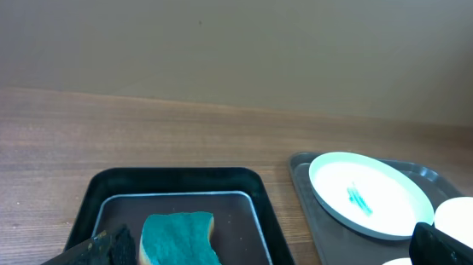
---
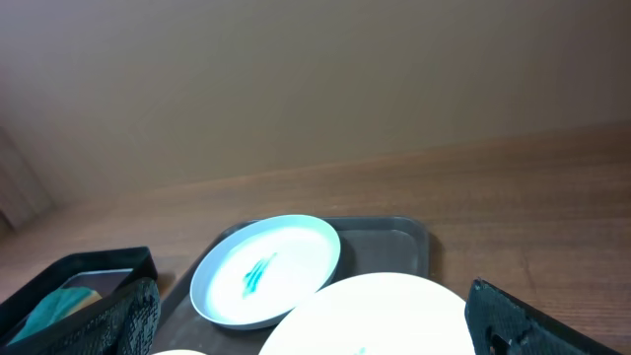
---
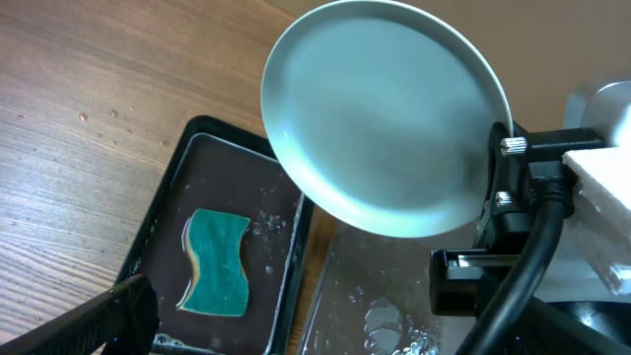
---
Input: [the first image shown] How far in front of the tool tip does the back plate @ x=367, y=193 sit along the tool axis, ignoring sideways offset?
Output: About 27.9 centimeters.
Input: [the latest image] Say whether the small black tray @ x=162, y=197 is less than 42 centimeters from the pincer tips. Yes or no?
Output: Yes.
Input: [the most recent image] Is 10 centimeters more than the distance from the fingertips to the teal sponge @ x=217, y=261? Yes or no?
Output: No.
